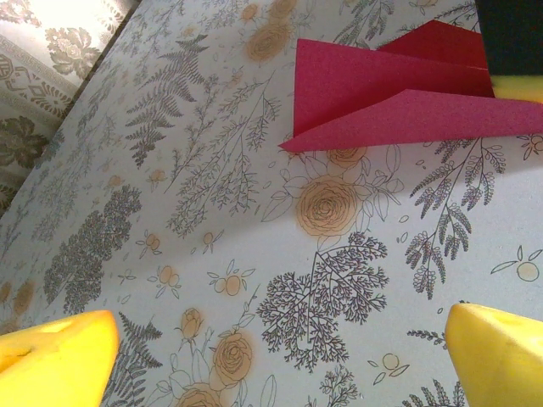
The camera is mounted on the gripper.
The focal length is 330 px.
<question>which is deeper the spot at (489, 92) or the spot at (169, 66)
Answer in a sentence.</question>
<answer>The spot at (169, 66) is further.</answer>
<question>which is deeper the spot at (69, 78) or the spot at (312, 330)
Answer in a sentence.</question>
<answer>The spot at (69, 78) is further.</answer>
<question>which is deeper the spot at (382, 251) or the spot at (255, 267)
Answer in a sentence.</question>
<answer>The spot at (255, 267) is further.</answer>
<question>Is the spot at (265, 281) less than 8.6 cm out from the lens? (yes/no)</question>
<answer>No.</answer>
<question>How far apart are the spot at (169, 66) and the spot at (312, 330) in real space, point to point? Tell me briefly.</question>
<answer>About 30.8 cm.</answer>
<question>How far is the spot at (489, 92) away from the spot at (382, 251)? Tell me briefly.</question>
<answer>About 9.5 cm.</answer>
<question>Using depth, how far is the spot at (69, 78) from the spot at (265, 281)? Tell me briefly.</question>
<answer>Just about 42.3 cm.</answer>
